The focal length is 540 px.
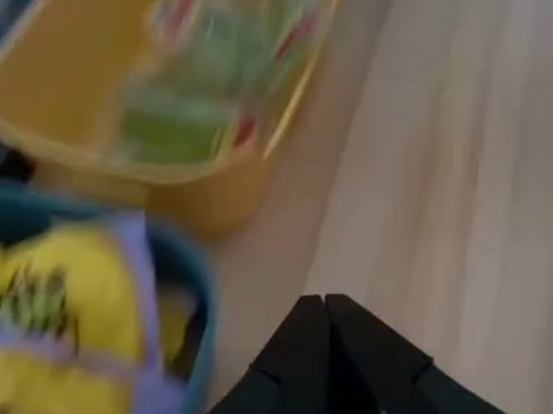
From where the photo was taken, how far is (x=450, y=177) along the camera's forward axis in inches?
8.90

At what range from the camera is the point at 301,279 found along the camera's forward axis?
0.206 metres

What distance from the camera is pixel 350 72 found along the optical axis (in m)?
0.259

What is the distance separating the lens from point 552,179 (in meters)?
0.223

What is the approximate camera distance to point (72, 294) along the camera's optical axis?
0.146 m

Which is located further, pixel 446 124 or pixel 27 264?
pixel 446 124

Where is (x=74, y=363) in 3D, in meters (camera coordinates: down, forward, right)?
(0.041, 0.138, -0.053)

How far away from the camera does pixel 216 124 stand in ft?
0.646

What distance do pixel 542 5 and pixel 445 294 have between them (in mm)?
168

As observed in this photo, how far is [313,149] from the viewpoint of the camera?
23.7 cm

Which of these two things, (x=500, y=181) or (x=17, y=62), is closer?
(x=17, y=62)

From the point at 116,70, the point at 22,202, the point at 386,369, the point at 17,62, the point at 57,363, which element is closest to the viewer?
the point at 386,369

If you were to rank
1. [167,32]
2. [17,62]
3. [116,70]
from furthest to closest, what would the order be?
[116,70] → [167,32] → [17,62]

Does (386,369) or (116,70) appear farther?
(116,70)

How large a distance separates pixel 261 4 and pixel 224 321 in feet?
0.433

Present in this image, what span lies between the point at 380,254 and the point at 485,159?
0.211 feet

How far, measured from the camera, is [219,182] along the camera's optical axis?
0.185 metres

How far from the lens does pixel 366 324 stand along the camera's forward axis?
0.292ft

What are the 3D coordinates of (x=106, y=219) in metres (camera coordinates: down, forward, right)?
(0.004, 0.157, -0.050)

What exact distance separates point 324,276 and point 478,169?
0.081 m

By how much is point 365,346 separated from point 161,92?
0.153 metres

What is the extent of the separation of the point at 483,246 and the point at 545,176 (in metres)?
0.044

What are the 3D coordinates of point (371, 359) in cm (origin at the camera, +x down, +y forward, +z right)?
(2.2, 7.6, 1.3)
